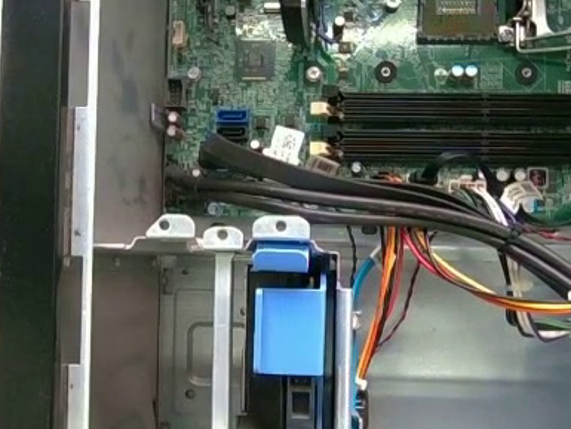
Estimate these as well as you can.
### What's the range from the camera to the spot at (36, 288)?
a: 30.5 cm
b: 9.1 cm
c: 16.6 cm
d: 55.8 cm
c

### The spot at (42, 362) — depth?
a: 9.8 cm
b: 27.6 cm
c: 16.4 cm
c

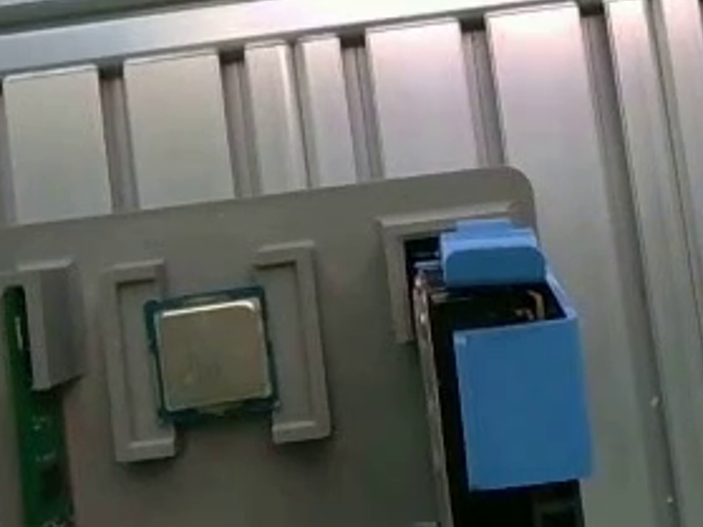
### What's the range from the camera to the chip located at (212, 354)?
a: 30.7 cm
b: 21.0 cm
a

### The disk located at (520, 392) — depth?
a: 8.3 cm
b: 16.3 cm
b

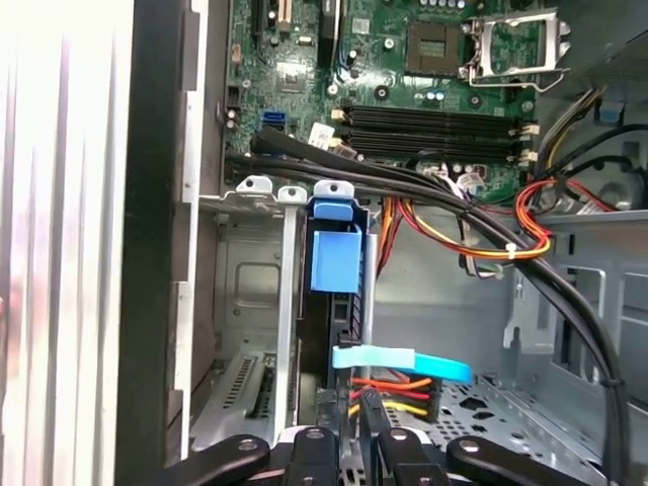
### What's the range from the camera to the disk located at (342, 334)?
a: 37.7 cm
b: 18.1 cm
b

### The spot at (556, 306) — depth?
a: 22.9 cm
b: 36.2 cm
a

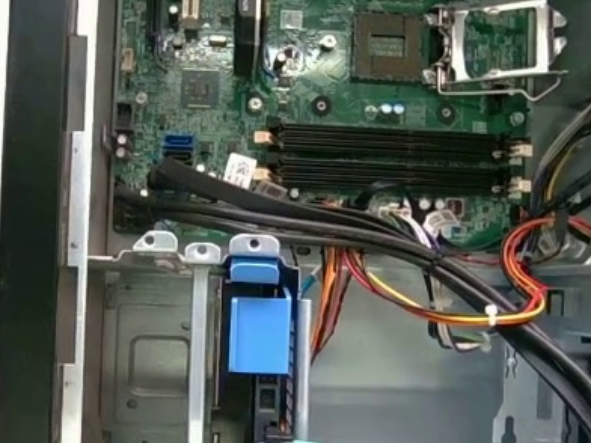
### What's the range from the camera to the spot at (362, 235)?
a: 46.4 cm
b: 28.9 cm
b

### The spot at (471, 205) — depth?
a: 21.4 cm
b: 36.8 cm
b

